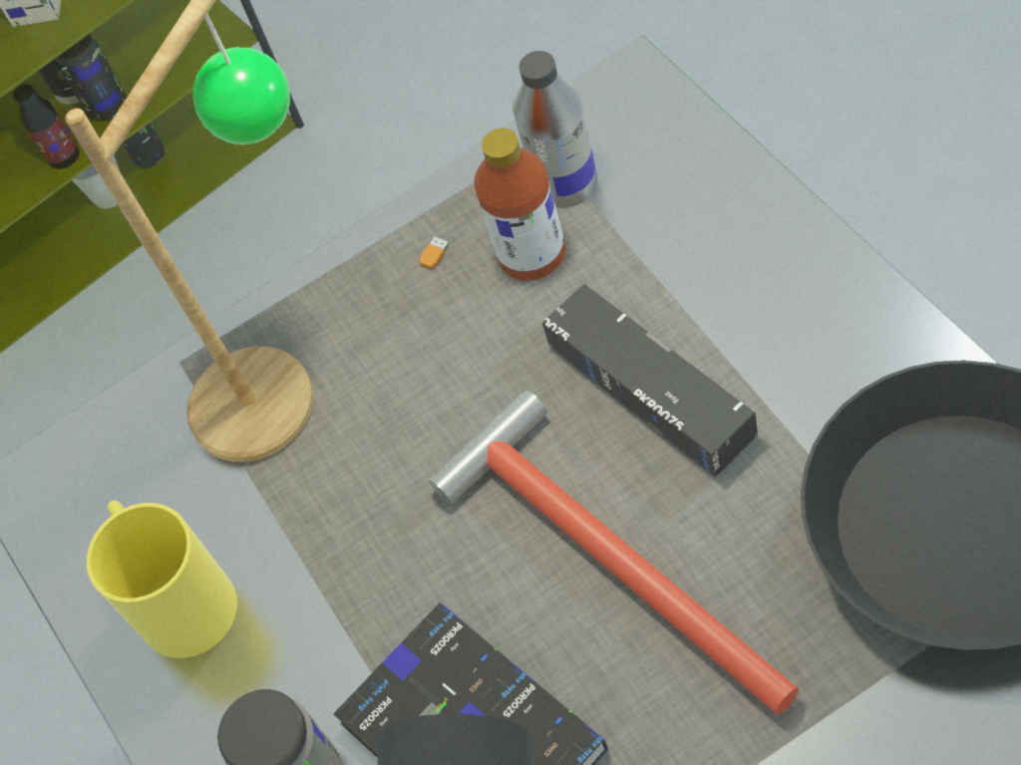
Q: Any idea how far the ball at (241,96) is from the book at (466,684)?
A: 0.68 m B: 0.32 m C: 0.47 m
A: C
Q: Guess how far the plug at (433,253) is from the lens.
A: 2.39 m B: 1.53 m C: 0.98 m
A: B
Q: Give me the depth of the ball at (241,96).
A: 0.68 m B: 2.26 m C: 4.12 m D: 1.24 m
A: D
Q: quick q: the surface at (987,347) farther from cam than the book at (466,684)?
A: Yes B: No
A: A
